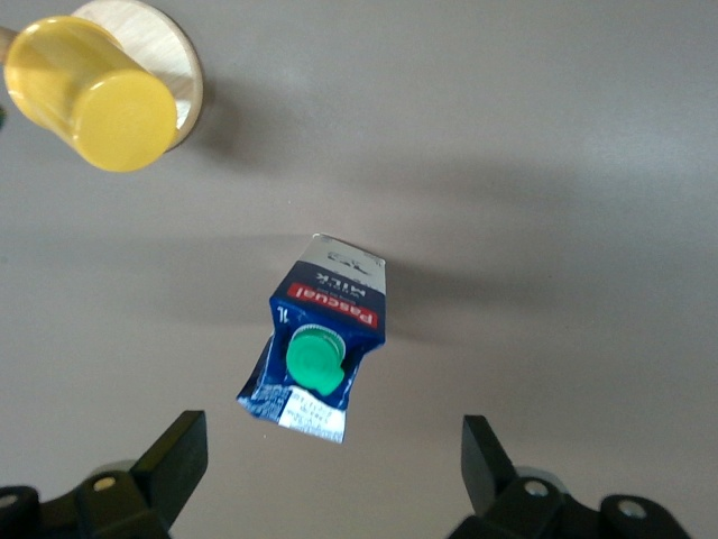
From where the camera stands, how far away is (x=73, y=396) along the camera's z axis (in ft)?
1.605

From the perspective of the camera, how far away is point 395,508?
516 mm

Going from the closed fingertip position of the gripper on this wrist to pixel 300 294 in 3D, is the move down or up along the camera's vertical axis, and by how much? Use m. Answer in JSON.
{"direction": "up", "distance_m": 0.050}

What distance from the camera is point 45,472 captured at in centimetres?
51.9

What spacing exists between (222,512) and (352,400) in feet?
0.745

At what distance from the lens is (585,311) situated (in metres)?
0.440

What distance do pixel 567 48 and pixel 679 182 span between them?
0.164 metres

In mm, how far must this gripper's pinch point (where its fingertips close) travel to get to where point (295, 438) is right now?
359

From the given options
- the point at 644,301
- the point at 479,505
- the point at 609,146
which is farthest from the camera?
the point at 644,301

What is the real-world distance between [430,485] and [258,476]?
20.2cm

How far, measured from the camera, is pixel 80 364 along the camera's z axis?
47.8 centimetres

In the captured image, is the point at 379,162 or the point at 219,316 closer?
the point at 379,162

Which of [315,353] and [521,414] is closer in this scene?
[315,353]

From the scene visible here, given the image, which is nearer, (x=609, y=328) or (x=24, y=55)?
(x=24, y=55)

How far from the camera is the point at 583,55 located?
37.7cm

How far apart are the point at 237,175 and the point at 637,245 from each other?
0.394 meters

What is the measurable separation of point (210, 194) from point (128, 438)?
30.7 cm

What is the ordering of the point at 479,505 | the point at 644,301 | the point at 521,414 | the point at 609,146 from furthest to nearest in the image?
the point at 521,414, the point at 644,301, the point at 609,146, the point at 479,505

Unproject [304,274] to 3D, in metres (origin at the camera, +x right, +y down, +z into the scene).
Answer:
(-0.040, 0.000, 0.298)

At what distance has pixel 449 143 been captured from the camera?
0.401 m

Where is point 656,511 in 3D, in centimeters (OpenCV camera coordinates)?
(6.5, 5.2, 9.5)

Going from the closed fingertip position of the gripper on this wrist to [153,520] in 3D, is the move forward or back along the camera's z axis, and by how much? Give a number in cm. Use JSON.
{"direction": "back", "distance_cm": 8.0}

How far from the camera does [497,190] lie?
41.1 cm

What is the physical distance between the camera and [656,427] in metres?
0.473

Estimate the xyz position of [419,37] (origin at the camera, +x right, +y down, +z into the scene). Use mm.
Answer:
(49, -207, 378)

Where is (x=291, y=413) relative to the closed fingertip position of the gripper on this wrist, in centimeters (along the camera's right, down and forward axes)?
(-3.1, 1.9, 8.9)

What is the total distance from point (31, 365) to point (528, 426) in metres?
0.556
